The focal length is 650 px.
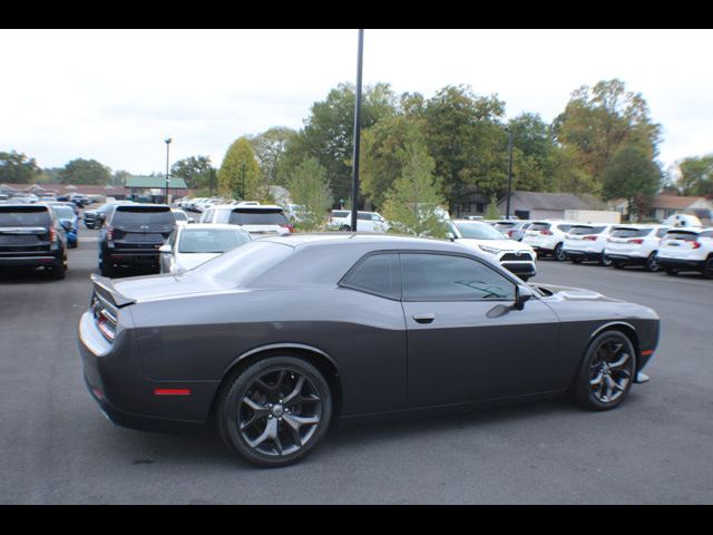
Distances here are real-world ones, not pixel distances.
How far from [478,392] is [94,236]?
33.0 metres

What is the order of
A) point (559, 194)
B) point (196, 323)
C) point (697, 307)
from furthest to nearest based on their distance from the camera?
1. point (559, 194)
2. point (697, 307)
3. point (196, 323)

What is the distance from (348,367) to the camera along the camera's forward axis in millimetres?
4414

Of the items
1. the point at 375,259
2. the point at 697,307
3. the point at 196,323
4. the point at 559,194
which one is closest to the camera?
the point at 196,323

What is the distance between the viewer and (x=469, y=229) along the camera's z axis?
1823 cm

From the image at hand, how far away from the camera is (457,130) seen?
56031mm

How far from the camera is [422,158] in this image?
59.0 ft

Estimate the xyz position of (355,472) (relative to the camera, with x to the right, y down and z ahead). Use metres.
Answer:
(0.00, 1.31, 4.16)

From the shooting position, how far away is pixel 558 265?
24.7 metres

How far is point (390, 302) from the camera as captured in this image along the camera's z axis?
466 cm

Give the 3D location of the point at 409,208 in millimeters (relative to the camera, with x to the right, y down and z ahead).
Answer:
(1435, -1586, 17656)

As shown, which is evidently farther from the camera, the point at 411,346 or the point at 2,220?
the point at 2,220

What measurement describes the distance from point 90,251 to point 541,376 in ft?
71.5

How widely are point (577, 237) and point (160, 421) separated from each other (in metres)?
23.5

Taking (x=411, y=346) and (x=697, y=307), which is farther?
(x=697, y=307)

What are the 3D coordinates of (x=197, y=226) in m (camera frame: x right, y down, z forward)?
(-2.82, -0.72, 11.57)

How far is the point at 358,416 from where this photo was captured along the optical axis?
452 centimetres

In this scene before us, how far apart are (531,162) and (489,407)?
211 feet

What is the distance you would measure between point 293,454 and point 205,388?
28.8 inches

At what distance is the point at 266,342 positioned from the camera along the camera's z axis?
4.17m

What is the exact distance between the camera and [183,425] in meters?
4.09

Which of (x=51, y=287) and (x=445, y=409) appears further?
(x=51, y=287)

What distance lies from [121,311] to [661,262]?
64.8ft
